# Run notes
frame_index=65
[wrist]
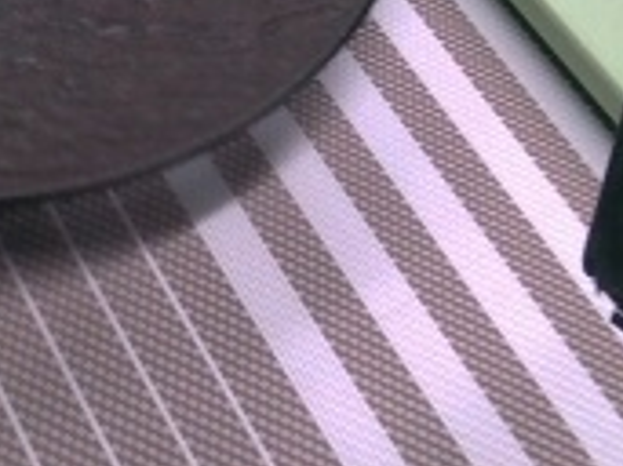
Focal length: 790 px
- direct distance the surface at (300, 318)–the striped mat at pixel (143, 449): 4.1 cm
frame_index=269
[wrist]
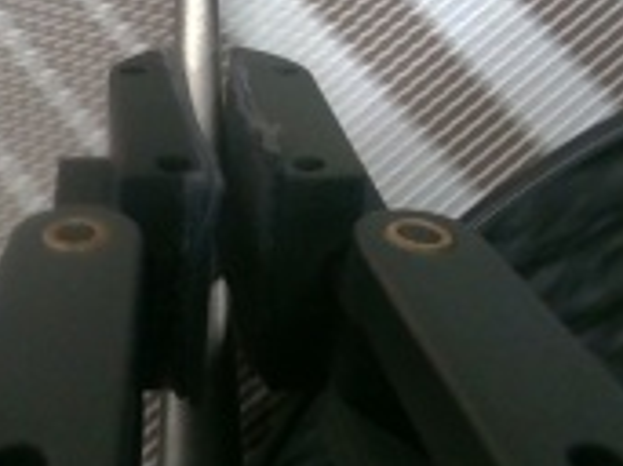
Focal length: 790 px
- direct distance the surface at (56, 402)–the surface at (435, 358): 3.0 cm
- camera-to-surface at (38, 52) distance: 10.7 cm
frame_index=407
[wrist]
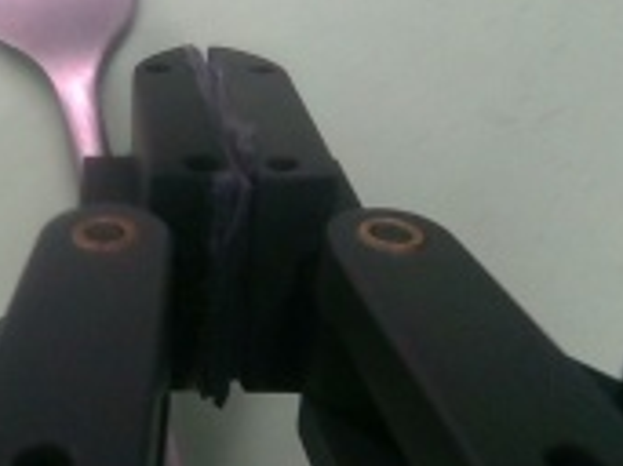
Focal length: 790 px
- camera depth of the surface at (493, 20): 13.2 cm
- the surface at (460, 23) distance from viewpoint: 13.0 cm
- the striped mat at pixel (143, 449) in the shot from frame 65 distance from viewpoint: 14.3 cm
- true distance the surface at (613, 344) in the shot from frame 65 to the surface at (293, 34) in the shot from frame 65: 9.3 cm
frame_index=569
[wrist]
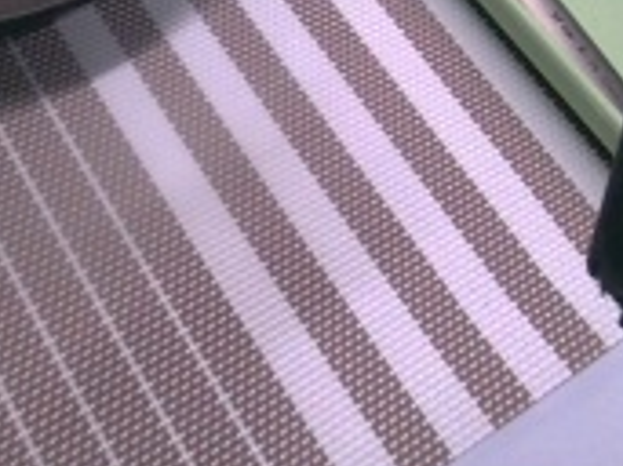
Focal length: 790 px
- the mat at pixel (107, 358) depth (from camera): 15.6 cm
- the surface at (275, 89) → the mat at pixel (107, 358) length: 7.7 cm
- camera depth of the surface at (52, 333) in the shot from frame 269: 6.4 cm
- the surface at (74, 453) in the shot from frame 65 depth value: 13.9 cm
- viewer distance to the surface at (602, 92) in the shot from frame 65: 20.0 cm
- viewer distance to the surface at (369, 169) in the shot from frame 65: 18.0 cm
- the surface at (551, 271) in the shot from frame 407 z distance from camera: 13.3 cm
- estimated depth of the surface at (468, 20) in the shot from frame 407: 13.0 cm
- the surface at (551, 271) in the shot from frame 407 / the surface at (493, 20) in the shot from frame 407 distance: 4.0 cm
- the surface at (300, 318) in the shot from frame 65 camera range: 16.2 cm
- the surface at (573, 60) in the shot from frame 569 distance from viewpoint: 21.0 cm
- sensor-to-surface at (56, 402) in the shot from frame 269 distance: 5.7 cm
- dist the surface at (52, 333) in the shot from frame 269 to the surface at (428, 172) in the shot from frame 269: 6.4 cm
